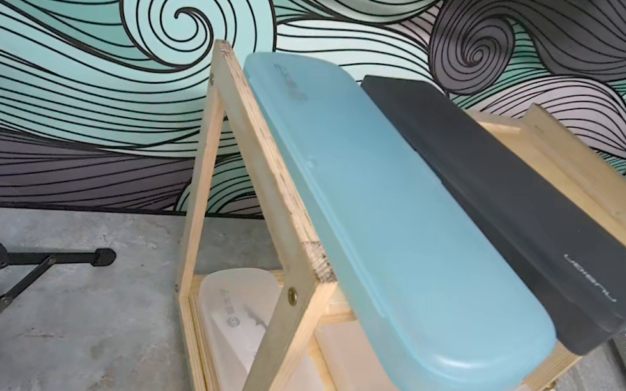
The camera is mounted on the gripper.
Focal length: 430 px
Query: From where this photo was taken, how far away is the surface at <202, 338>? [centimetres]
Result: 34.3
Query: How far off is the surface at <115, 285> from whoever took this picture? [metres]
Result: 0.386
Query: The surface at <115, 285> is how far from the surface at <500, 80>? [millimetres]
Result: 495
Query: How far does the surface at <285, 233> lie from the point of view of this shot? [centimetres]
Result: 17.4
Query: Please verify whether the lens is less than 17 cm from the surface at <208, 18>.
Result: no
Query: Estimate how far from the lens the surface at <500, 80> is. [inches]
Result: 21.8
